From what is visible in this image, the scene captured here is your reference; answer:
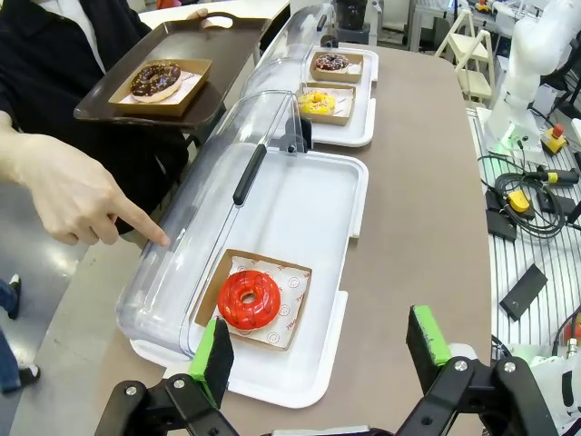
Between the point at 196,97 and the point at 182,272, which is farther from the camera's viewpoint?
the point at 196,97

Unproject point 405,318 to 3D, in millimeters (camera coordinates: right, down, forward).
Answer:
(176, 146, 465)

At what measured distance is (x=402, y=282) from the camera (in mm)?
499

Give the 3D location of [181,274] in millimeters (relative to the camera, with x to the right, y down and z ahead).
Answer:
(-117, 56, 338)

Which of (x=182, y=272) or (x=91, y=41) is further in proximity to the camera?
(x=91, y=41)

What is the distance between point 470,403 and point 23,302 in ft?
7.30

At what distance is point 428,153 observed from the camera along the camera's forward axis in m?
0.66

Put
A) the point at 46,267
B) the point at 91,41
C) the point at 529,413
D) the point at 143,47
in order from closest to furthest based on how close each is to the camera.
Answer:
the point at 529,413 → the point at 91,41 → the point at 143,47 → the point at 46,267

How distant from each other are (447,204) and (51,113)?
0.75 metres

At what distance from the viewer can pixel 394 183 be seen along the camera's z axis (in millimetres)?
619

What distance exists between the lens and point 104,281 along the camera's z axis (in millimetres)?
1544

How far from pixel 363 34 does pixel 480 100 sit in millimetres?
982

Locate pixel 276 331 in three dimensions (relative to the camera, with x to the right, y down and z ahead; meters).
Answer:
(-0.020, 0.158, 0.461)

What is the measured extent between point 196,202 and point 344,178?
0.32m

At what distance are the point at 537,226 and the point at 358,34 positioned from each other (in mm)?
2026

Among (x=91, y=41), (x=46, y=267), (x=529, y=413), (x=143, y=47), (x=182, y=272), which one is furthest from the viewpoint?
(x=46, y=267)

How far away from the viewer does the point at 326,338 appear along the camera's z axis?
0.44 metres

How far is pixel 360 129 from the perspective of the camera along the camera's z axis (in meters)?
0.70

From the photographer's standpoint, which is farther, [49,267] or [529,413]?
[49,267]

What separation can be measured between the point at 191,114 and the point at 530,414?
1.664 feet

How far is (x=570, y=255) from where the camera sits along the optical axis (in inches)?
25.28

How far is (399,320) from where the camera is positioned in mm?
465

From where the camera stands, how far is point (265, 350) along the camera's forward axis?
445 millimetres
